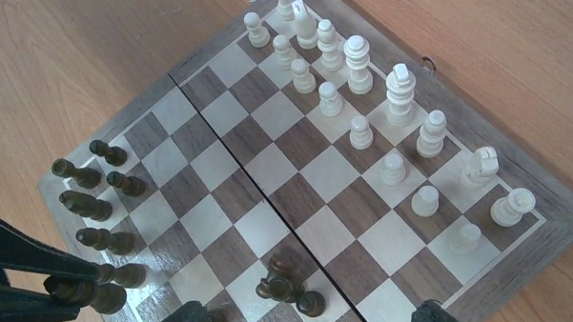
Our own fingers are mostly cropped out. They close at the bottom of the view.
Between the board at pixel (255, 177) and the dark brown pawn at pixel (132, 185), which sits closer to the tool tip? Reply in plain English. -> Between the board at pixel (255, 177) and the dark brown pawn at pixel (132, 185), the closer to the fingers is the board.
